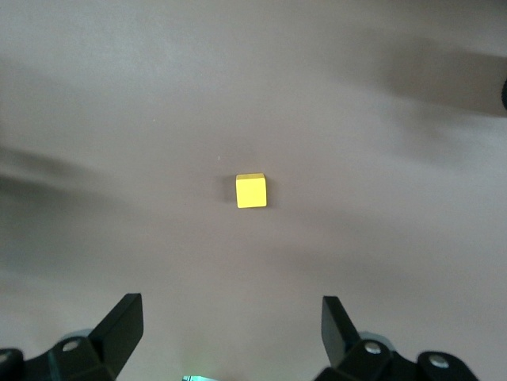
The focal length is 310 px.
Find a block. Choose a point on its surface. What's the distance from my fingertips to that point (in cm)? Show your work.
Where the fingertips would meet: at (235, 303), depth ≈ 16.4 cm
Block: at (251, 190), depth ≈ 51.9 cm
Ahead = object depth - fingertip depth = 51.9 - 16.4 = 35.5 cm
Right of the fingertips ≈ 0.4 cm
Down from the fingertips ≈ -6.1 cm
Total distance = sqrt(ahead^2 + right^2 + down^2) = sqrt(35.5^2 + 0.4^2 + (-6.1)^2) = 36.0 cm
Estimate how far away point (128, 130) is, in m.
0.542
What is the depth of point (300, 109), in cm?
53.4
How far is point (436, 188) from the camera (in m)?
0.567
